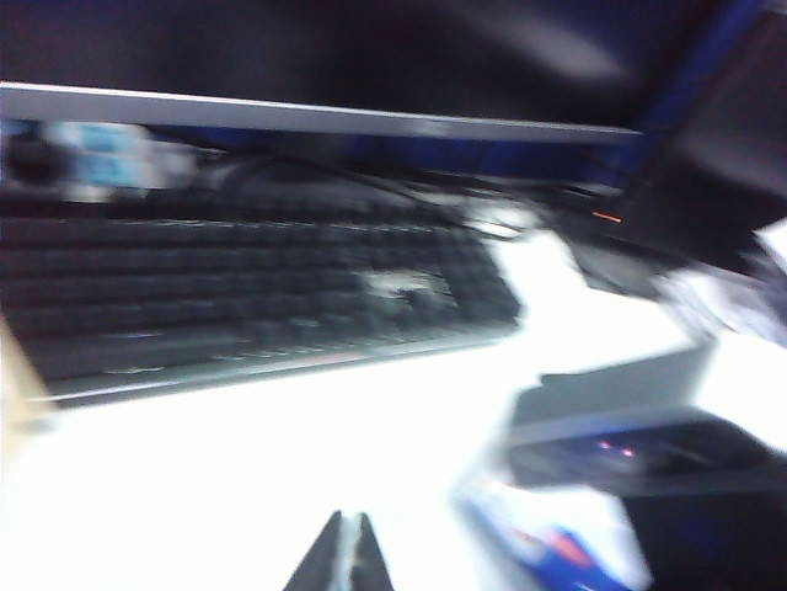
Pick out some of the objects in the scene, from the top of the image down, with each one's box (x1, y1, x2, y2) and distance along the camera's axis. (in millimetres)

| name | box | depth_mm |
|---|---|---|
| black computer monitor | [0, 0, 718, 143] | 417 |
| black electronic device | [584, 4, 787, 275] | 604 |
| black cable | [148, 126, 532, 240] | 446 |
| black keyboard | [0, 218, 520, 396] | 301 |
| black electronic device | [504, 337, 787, 591] | 120 |

